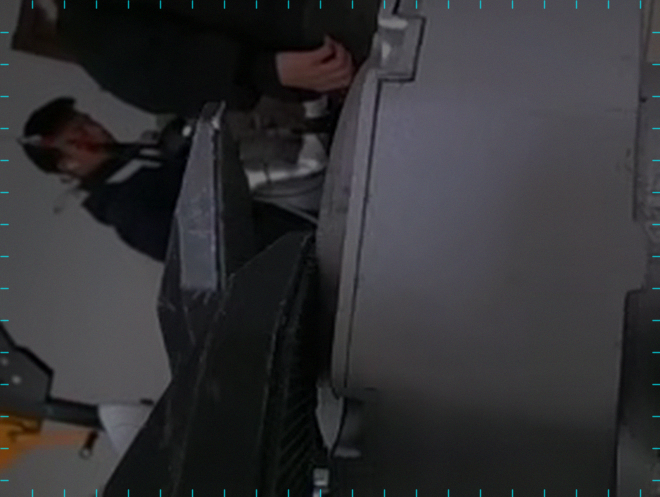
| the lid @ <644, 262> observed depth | 8.1 centimeters |
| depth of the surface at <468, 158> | 8.3 centimeters |
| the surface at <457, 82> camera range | 8.6 centimeters |
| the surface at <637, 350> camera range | 8.5 centimeters |
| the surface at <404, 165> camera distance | 8.5 centimeters |
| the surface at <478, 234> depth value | 8.2 centimeters |
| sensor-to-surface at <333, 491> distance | 9.2 centimeters |
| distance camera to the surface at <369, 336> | 8.5 centimeters |
